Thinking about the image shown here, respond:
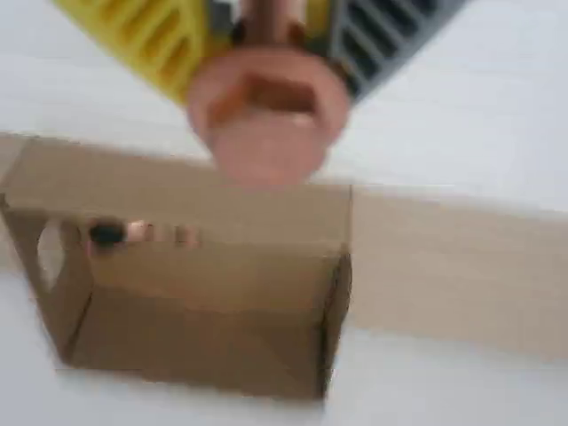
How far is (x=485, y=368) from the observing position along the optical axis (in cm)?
33.4

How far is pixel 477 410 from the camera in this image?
0.999 ft

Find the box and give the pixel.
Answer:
(223, 329)

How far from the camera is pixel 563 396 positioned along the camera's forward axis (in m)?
0.31

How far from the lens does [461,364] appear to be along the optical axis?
338mm

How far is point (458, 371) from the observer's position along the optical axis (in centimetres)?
33.3

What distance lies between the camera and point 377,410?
306 millimetres

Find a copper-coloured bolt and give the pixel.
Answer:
(267, 110)

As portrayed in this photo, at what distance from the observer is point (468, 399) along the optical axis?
31.2cm

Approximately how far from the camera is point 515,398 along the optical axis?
312mm
